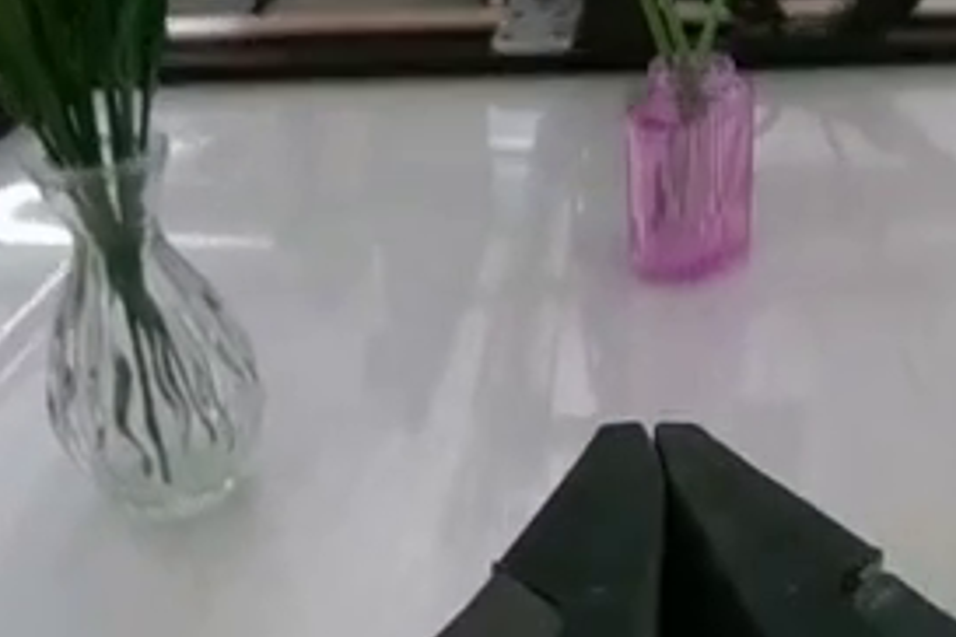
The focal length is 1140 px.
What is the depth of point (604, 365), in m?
0.417
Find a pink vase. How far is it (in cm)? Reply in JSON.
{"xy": [688, 117], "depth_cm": 44.2}
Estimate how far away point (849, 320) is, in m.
0.435
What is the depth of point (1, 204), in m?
0.580
